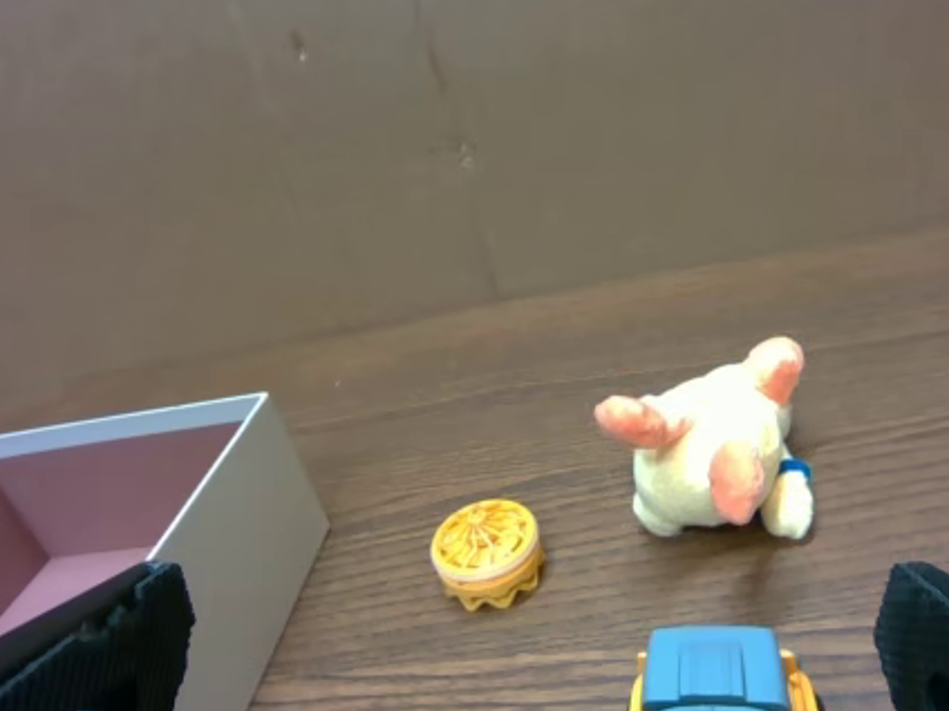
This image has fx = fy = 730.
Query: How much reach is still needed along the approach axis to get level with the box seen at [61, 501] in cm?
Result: 27.4 cm
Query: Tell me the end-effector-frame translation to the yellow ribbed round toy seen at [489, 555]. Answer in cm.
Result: 1.7 cm left, then 15.7 cm down, then 18.9 cm forward
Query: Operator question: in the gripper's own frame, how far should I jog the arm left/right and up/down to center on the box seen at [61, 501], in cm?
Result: 27.6 cm left, then 19.4 cm down
